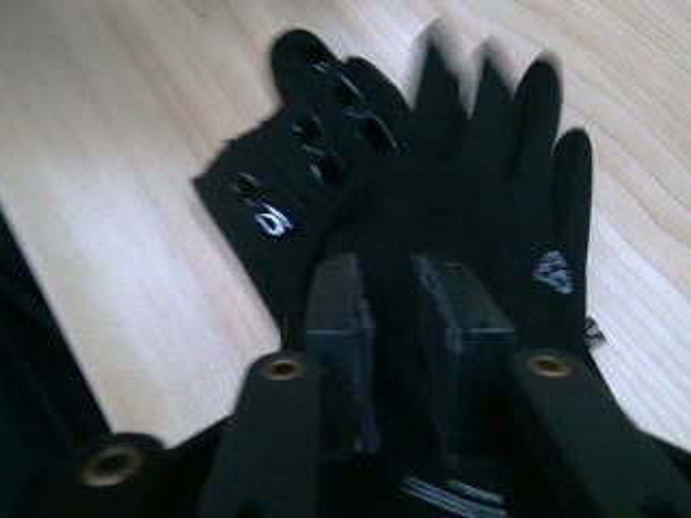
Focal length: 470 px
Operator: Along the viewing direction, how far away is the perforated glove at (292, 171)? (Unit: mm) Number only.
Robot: 188
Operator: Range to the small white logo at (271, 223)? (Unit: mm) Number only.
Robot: 183
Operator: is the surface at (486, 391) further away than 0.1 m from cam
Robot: No
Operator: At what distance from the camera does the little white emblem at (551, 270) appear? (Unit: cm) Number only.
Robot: 17.2
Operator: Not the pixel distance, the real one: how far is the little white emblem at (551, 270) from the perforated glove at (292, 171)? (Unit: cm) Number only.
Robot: 10.6
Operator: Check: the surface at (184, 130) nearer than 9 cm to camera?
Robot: No
